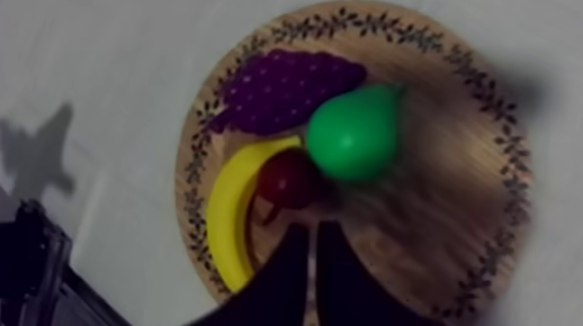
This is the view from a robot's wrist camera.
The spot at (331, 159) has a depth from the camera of 30.5 centimeters.
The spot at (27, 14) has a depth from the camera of 53.8 centimeters.
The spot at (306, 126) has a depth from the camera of 34.8 centimeters.
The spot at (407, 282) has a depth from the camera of 32.8 centimeters.
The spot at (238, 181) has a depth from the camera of 35.4 centimeters.
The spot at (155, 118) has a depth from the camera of 42.8 centimeters.
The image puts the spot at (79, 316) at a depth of 47.0 centimeters.
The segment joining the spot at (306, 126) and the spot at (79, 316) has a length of 37.2 centimeters.
